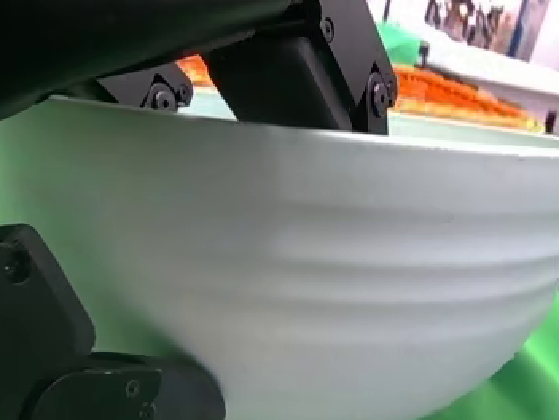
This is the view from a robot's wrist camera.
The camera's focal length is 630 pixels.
How far is the spot at (469, 10) to the spot at (217, 339)? In metres, please. Answer in JSON.
=> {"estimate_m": 5.59}
I want to know how far the spot at (502, 62) is from the camera. In metres, please. Answer in JSON.
=> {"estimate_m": 1.44}
Quick one: depth of the spot at (510, 11)? In metres, please. Answer in JSON.
=> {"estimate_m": 5.18}
